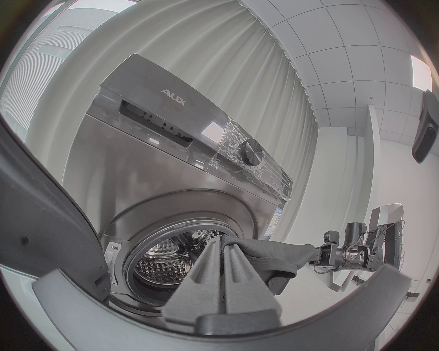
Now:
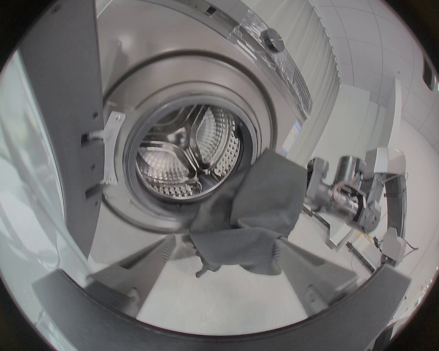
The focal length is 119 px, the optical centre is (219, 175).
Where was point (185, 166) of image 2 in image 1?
[175, 244]
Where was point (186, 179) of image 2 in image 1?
[177, 254]
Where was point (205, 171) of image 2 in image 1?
[195, 245]
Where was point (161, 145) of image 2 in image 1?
hidden
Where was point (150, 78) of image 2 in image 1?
[138, 218]
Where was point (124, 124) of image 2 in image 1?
[121, 251]
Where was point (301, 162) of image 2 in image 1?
[292, 212]
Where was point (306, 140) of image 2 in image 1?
[294, 191]
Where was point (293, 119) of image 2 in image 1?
[274, 208]
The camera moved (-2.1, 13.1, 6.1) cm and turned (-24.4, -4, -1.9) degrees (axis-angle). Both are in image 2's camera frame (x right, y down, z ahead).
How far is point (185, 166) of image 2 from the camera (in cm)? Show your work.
Match in image 1: (175, 244)
Lens distortion: too large to triangulate
Estimated depth ≈ 55.7 cm
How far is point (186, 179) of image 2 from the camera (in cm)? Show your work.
Match in image 1: (177, 254)
Lens distortion: too large to triangulate
Estimated depth ≈ 59.3 cm
